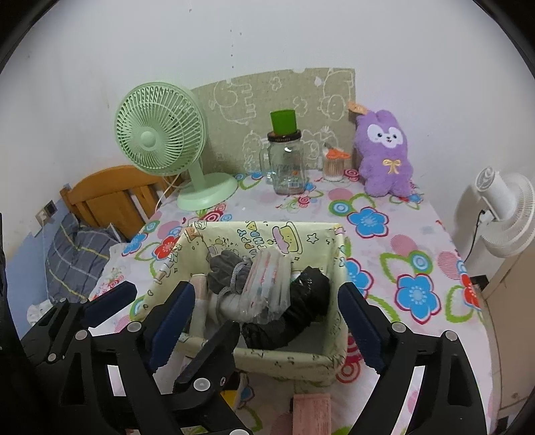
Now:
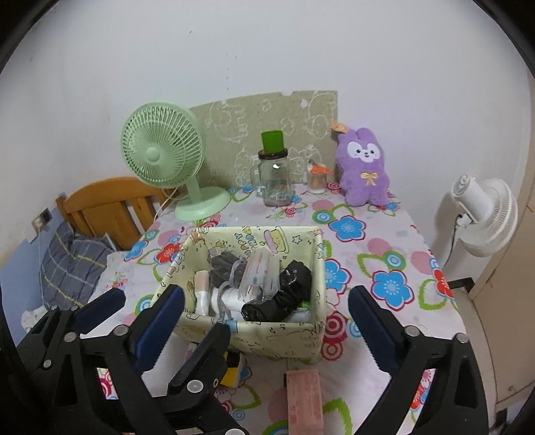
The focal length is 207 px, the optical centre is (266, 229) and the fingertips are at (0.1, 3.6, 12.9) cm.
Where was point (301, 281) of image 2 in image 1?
[317, 294]
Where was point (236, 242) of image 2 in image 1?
[239, 240]
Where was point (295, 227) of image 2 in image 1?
[310, 223]
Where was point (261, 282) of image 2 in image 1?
[267, 294]
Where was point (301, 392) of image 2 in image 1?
[308, 418]
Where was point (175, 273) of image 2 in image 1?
[165, 278]
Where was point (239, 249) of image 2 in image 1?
[243, 247]
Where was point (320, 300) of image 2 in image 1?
[341, 325]
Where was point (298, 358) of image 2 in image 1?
[308, 380]
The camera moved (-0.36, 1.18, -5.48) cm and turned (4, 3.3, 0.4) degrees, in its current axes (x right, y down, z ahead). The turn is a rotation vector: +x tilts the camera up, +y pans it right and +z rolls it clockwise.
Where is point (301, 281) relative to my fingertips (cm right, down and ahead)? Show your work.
Match in image 1: (317, 294)
Lens distortion: small
Corrected for the turn = (317, 294) rotated by (-4, -3.3, -0.4) degrees = (306, 309)
Shift in y = 309 - 281 = 28 px
Pixels from centre = 309 - 229 = 80 px
Depth = (focal length * move down - pixels from centre * move ahead) / shift = (207 * 1.18 - 80 * (-5.48)) / 28 = (244.26 - (-438.4)) / 28 = 682.66 / 28 = 24.4 cm
Right of the camera ≈ 4.4 cm
Down from the camera ≈ 6.4 cm
From the fingertips = (right, down, depth) - fingertips = (4.4, 6.4, 24.4) - (0.1, 3.6, 12.9) = (4.3, 2.8, 11.5) cm
Between the fingers? no
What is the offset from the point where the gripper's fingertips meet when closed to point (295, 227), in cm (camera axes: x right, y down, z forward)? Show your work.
Match in image 1: (310, 223)
Lens distortion: small
Corrected for the turn = (310, 223) rotated by (-4, -3.3, -0.4) degrees = (298, 237)
Shift in y = 237 - 227 = 10 px
Pixels from centre = 237 - 229 = 8 px
Depth = (focal length * move down - pixels from centre * move ahead) / shift = (207 * 1.18 - 8 * (-5.48)) / 10 = (244.26 - (-43.84)) / 10 = 288.1 / 10 = 28.8 cm
Right of the camera = (x - centre x) * depth / focal length = (295 - 266) * 28.8 / 207 = 4.0 cm
Down from the camera = (y - centre y) * depth / focal length = (227 - 229) * 28.8 / 207 = -0.3 cm
From the fingertips = (right, down, depth) - fingertips = (4.0, -0.3, 28.8) - (0.1, 3.6, 12.9) = (3.9, -3.9, 15.9) cm
Between the fingers? no
